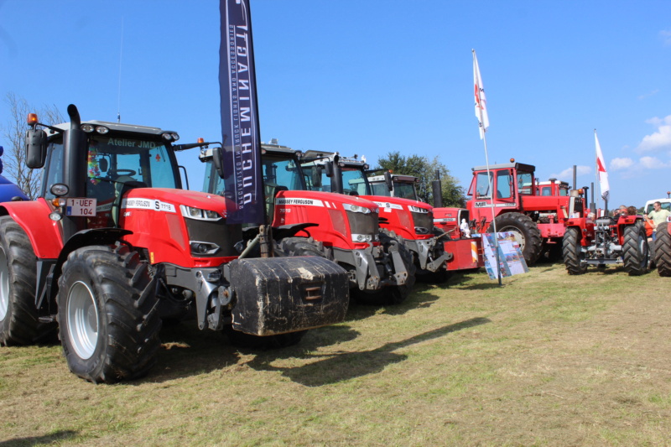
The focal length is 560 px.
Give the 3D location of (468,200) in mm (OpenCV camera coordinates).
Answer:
(3525, -601, 14727)

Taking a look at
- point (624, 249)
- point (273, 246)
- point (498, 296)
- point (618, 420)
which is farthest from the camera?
point (624, 249)

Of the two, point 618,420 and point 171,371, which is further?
point 171,371

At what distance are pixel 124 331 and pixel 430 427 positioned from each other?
7.56 feet

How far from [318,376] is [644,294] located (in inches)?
246

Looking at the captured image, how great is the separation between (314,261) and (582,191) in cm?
1214

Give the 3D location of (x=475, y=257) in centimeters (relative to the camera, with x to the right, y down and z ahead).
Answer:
(241, 59, 952)

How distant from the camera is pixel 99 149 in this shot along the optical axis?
5.49m

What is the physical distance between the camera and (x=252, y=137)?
4.93m

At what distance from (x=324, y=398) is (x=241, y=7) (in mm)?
3390

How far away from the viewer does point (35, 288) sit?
531 centimetres

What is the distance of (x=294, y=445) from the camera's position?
313 centimetres

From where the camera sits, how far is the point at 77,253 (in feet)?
14.8

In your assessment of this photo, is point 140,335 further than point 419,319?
No

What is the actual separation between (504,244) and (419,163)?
3130 cm

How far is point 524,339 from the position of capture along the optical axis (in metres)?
5.67

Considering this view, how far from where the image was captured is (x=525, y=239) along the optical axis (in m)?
13.1

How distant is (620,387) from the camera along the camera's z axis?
3.98 metres

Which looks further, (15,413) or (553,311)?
(553,311)

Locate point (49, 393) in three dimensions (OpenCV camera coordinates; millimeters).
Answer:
(-2140, 1272, 4148)

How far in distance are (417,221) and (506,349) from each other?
15.7 ft

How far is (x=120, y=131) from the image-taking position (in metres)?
5.60

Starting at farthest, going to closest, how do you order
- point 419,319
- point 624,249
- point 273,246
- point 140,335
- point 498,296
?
point 624,249, point 498,296, point 419,319, point 273,246, point 140,335
